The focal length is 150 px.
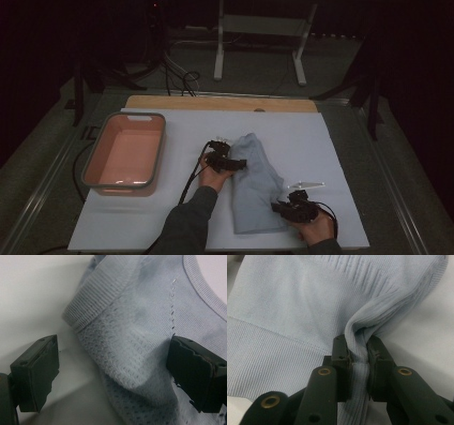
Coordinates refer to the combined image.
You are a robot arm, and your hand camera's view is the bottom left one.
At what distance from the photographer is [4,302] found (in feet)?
0.333

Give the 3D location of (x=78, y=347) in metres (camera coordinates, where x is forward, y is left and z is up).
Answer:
(0.111, 0.026, -0.005)

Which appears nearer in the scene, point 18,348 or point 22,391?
point 22,391

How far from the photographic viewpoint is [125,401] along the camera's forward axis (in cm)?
8.9

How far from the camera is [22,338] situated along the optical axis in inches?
3.83

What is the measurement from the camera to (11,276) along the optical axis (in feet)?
0.367

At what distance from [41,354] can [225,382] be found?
0.083 meters

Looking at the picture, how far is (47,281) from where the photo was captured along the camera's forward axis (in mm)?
123

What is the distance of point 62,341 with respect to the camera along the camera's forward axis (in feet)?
0.354

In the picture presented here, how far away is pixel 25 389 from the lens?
0.060 m

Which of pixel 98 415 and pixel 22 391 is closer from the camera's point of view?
pixel 22 391

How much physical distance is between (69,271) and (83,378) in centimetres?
9.7

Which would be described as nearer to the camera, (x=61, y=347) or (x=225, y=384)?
(x=225, y=384)

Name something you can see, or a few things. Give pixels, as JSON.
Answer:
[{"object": "sweater", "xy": [133, 347]}]

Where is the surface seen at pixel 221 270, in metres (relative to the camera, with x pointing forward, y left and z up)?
(0.263, -0.173, 0.112)

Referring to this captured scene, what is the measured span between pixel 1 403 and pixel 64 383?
5.0cm

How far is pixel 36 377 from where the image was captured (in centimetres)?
6.4

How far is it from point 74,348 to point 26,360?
48mm
